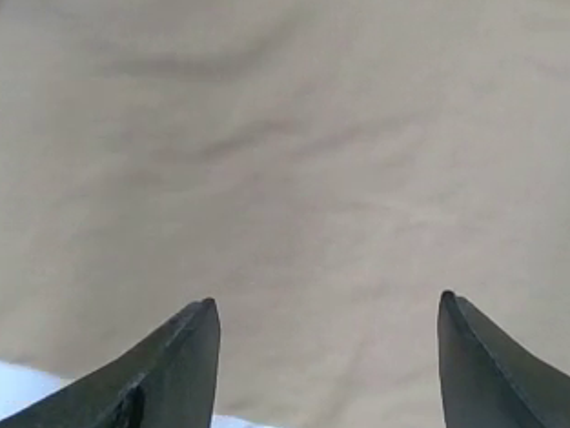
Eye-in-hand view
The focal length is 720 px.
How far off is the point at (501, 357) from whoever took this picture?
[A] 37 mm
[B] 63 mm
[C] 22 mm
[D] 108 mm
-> D
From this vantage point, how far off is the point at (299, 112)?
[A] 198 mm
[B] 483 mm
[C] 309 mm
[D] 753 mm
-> C
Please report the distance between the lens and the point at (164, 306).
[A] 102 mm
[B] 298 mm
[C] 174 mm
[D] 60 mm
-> B
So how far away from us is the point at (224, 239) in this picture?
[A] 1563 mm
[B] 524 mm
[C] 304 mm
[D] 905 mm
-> C
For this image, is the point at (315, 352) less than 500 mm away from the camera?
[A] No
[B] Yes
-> B
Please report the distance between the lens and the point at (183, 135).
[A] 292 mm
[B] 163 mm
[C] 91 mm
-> A
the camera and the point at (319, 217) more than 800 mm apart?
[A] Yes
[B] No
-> B
